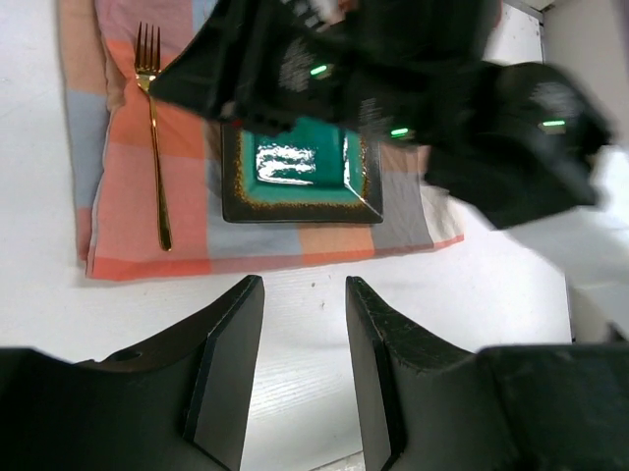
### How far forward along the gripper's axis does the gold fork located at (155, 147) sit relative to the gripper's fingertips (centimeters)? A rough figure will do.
22 cm.

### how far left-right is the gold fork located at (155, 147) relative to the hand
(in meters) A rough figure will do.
Left by 0.15 m.

